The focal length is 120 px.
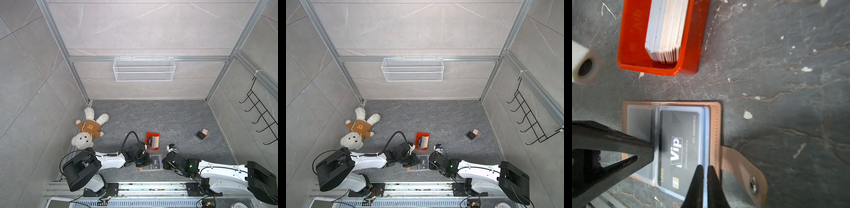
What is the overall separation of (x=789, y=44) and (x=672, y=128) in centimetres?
13.4

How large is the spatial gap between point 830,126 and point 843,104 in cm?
1.7

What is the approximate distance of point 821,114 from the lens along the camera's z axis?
91mm

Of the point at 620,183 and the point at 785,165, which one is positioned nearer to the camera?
the point at 785,165

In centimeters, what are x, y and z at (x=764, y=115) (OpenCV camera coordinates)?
(4.6, 0.9, 10.5)

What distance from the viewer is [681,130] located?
12.7 centimetres

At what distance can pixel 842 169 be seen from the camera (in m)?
0.085

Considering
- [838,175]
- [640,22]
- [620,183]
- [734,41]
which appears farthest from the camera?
[620,183]

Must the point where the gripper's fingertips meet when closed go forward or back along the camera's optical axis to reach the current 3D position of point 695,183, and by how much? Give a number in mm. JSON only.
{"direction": "back", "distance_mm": 23}

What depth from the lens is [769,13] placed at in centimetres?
10.6

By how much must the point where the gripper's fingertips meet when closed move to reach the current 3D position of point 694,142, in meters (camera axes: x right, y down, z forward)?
(-0.012, -0.013, 0.026)

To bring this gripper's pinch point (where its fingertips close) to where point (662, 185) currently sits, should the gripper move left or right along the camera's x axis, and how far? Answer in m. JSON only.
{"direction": "left", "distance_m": 0.052}

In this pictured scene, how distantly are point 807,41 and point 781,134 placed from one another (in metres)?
0.071

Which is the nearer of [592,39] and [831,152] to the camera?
[831,152]

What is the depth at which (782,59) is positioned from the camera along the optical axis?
101 millimetres

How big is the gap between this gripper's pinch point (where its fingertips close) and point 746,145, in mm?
44

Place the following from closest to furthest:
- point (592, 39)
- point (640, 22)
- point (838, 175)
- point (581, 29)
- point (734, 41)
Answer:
point (838, 175), point (734, 41), point (640, 22), point (592, 39), point (581, 29)

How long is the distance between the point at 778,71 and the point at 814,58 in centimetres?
2.4

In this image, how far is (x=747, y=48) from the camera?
11.2 cm

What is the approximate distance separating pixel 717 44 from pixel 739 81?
0.150ft

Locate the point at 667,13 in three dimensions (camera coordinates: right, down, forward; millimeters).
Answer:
(-38, -73, 99)

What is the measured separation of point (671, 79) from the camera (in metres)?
0.148

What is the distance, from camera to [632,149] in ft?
0.363

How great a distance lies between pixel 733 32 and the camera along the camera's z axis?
118 millimetres

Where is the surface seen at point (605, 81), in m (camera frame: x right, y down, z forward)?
(-0.203, -0.041, 0.213)

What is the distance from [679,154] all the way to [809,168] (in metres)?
0.114

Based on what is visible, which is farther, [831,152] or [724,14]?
[724,14]
